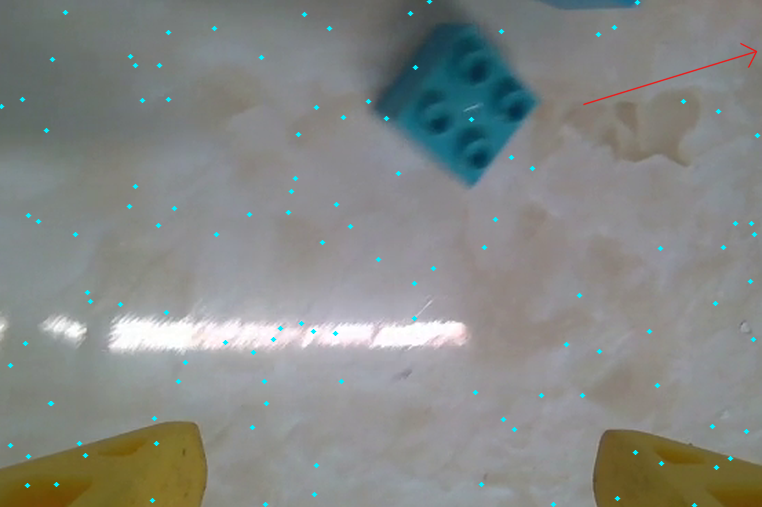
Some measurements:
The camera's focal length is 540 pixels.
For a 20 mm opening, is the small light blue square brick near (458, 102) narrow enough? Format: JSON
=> {"estimate": false}
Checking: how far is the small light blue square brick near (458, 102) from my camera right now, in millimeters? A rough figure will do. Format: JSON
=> {"estimate_mm": 143}
